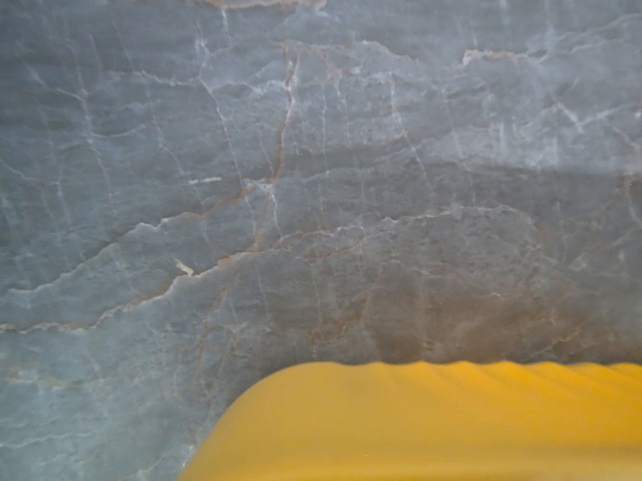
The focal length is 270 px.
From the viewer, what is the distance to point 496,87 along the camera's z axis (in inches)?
4.01

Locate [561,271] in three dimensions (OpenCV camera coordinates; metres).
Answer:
(0.096, 0.011, 0.102)

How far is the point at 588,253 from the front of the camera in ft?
0.336

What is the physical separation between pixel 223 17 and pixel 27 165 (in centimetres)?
8.4

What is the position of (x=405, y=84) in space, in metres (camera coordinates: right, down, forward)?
(0.032, -0.056, 0.101)

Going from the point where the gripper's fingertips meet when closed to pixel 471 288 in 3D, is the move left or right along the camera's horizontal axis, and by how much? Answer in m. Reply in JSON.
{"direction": "right", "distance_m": 0.054}

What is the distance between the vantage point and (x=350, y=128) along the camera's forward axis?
0.101 metres

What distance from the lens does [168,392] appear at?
100 mm

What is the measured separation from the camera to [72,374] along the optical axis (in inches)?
3.92

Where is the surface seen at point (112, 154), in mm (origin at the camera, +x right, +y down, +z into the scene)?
(-74, -29, 100)

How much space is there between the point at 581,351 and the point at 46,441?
203 millimetres

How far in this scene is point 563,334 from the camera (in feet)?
0.334

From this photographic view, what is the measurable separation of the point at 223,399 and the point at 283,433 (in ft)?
0.137

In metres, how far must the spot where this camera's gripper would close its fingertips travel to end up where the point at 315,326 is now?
0.023

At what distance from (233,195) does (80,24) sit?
77mm

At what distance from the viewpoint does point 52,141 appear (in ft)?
0.327

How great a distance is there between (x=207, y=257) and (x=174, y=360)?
37mm

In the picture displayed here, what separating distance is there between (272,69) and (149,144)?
51 mm

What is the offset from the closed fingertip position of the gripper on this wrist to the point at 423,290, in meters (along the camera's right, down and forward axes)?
(0.035, -0.033, 0.007)

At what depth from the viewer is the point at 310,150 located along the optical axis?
0.331 ft

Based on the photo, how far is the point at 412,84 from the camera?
4.00 inches

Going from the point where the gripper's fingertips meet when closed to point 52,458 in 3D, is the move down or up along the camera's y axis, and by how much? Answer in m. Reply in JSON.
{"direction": "down", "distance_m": 0.021}
